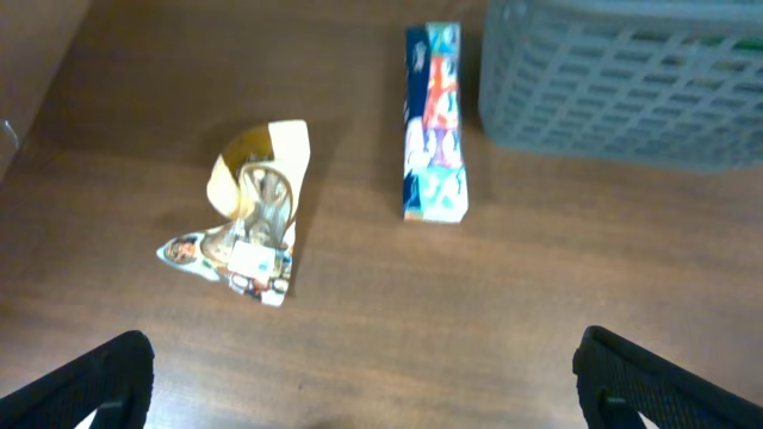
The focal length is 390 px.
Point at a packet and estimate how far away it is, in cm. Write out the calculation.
Position in the image: (236, 254)
Opposite edges: (218, 280), (282, 122)
Size in pixels = sqrt((282 - 218)**2 + (280 - 122)**2) = 170 px
True size ~ 19.7 cm
Distance from the camera = focal length * true size / size in pixels = 390 * 19.7 / 170 = 45.2 cm
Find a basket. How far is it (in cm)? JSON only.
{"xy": [624, 78], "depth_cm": 33.0}
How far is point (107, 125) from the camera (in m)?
0.545
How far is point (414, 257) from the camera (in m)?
0.474
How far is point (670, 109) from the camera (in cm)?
37.0
